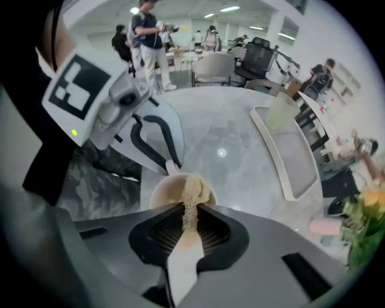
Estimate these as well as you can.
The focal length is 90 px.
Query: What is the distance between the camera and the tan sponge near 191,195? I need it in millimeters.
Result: 107 mm
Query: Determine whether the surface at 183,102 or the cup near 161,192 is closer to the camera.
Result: the cup near 161,192
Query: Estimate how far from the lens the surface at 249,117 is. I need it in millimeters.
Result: 267 mm
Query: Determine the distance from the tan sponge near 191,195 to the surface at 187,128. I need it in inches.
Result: 7.5 in
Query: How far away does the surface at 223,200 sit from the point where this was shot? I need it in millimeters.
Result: 181 mm
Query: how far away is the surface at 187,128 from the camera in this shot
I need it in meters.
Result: 0.247 m
